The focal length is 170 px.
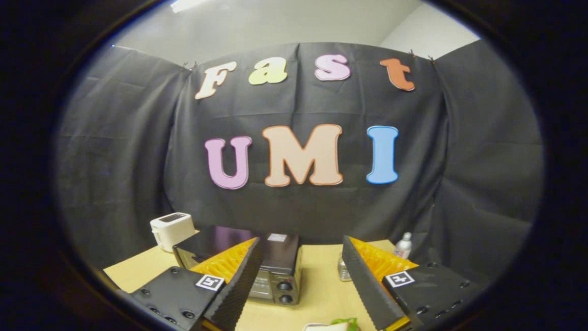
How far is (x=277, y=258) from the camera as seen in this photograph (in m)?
0.345

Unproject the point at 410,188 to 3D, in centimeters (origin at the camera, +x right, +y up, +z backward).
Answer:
(56.6, -12.0, -66.3)

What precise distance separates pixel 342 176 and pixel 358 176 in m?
0.076

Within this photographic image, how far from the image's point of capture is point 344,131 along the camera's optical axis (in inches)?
28.04

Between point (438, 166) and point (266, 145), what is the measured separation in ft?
2.977

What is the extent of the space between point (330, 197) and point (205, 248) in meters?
0.567

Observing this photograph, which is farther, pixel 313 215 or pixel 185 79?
pixel 185 79

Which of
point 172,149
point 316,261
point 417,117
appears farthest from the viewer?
point 172,149

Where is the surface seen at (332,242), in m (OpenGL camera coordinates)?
(0.187, -0.441, -0.734)

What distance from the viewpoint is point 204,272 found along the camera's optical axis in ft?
0.245

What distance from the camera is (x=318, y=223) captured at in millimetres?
744

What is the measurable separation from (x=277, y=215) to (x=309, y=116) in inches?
22.02

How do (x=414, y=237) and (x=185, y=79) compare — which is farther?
(x=185, y=79)

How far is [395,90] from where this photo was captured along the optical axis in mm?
666

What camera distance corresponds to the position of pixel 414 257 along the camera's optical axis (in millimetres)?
669

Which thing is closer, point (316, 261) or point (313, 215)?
point (316, 261)

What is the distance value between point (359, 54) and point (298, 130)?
657 millimetres

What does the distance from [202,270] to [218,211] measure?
34.61 inches

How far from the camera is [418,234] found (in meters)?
0.686

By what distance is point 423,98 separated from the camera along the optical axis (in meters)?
0.633

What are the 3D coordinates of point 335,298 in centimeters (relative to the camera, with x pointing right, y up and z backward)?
(11.8, -46.8, -34.0)

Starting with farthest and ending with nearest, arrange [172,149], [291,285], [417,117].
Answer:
1. [172,149]
2. [417,117]
3. [291,285]

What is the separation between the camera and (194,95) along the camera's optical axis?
88.9 centimetres
